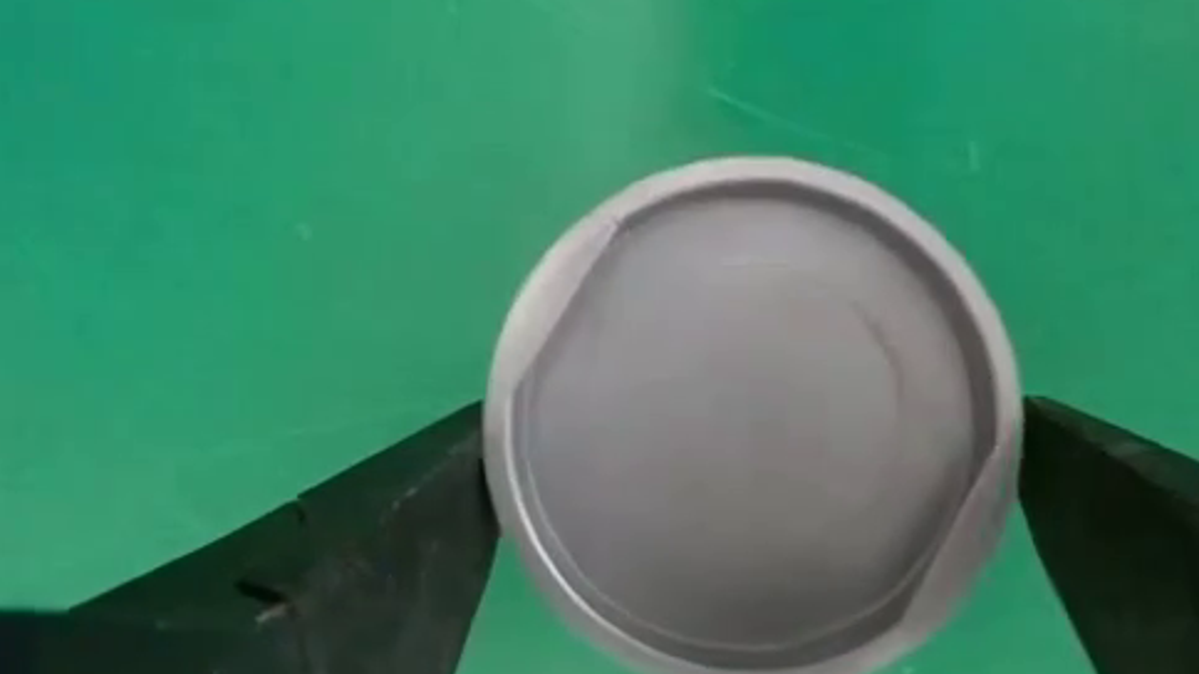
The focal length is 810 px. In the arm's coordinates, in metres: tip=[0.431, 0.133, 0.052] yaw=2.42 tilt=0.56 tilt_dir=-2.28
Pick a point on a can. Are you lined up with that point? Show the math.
Can: at (754, 422)
Spot straight below the gripper: (783, 450)
Gap right in the image ≈ -0.004 m
Gap up in the image ≈ 0.003 m
Image right, in the arm's axes = (cos(yaw), sin(yaw)) = (cos(2.42), sin(2.42)) = (-0.751, 0.661)
Image up, in the arm's axes = (-sin(yaw), cos(yaw)) = (-0.661, -0.751)
Move = gap right × image right + gap up × image up = -0.004 × (-0.751, 0.661) + 0.003 × (-0.661, -0.751) = (0.001, -0.005) m
Target = tip + move = (0.431, 0.133) + (0.001, -0.005) = (0.432, 0.128) m
Length of the move = √(0.001² + (-0.005)²) = 0.005 m
Lined up (within 0.02 m)? 0.005 < 0.02, so yes
